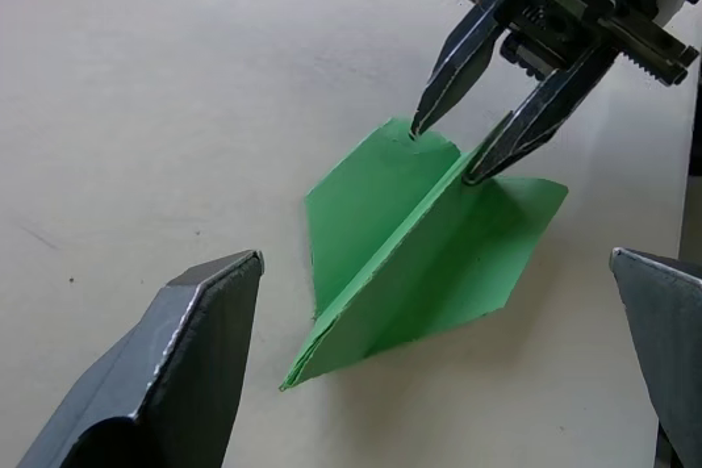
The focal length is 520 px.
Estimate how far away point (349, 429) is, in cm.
16.2
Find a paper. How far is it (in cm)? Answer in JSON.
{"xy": [393, 189], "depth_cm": 22.1}
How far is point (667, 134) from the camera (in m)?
0.291
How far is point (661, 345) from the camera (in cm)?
8.6
